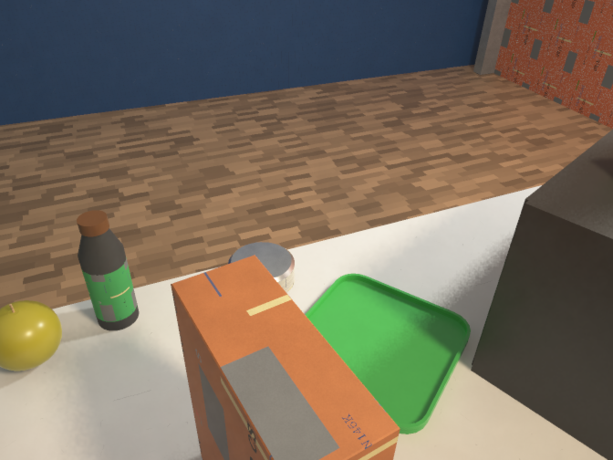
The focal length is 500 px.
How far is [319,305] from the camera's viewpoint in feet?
2.02

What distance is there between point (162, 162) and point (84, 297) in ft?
2.80

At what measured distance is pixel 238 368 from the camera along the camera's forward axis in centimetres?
28.0

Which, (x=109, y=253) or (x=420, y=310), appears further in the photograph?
(x=420, y=310)

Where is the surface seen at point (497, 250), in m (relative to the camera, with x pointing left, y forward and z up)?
(-0.272, 0.724, -0.029)

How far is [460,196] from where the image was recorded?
2017 mm

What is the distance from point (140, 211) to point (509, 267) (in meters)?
1.64

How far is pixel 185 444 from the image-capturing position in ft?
1.54

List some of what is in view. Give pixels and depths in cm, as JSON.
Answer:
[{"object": "tray", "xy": [392, 344], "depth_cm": 57.2}, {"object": "bottle", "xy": [106, 272], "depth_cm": 53.2}]

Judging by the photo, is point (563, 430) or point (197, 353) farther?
point (563, 430)

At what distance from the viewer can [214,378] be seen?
11.77 inches

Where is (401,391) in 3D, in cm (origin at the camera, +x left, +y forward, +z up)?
(-9.8, 52.1, -16.6)

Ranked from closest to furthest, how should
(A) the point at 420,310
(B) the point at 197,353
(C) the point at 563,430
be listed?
(B) the point at 197,353, (C) the point at 563,430, (A) the point at 420,310

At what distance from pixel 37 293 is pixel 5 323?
1136mm

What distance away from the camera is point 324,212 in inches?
74.96

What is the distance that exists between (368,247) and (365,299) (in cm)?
11.2

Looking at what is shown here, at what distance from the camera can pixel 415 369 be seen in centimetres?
54.4

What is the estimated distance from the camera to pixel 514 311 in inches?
18.74
